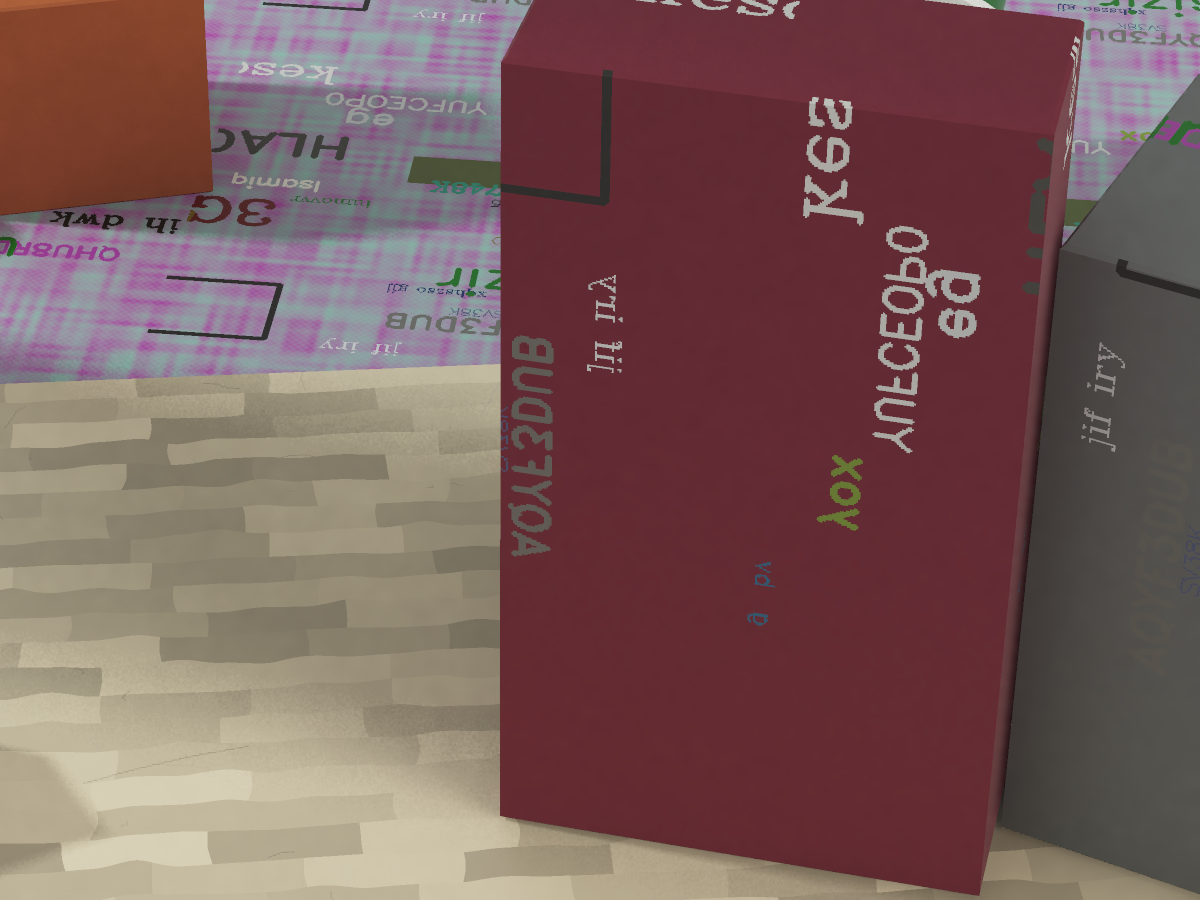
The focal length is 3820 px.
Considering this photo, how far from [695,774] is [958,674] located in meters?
0.06

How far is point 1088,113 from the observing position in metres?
0.94

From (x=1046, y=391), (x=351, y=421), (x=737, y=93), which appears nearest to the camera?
(x=737, y=93)

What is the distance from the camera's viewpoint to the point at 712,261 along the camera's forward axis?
2.093 ft

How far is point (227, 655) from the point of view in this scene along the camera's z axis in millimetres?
759

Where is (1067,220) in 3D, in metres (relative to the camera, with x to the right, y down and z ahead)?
(0.110, -0.054, 0.900)

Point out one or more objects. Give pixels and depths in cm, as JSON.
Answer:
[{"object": "box", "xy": [774, 418], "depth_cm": 65.3}]

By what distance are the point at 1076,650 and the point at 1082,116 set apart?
0.917 feet

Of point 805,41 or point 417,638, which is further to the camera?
point 417,638

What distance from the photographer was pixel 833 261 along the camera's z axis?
24.90 inches

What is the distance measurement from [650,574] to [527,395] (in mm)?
42

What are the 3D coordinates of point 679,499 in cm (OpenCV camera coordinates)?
(1.4, 0.9, 66.8)

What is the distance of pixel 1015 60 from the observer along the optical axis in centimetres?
62.7

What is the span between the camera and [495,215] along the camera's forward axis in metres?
0.90

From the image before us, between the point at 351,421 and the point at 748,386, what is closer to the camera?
the point at 748,386

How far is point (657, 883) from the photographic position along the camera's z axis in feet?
2.32

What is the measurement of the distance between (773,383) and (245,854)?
0.469ft

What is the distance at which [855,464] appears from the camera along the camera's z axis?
0.66 m
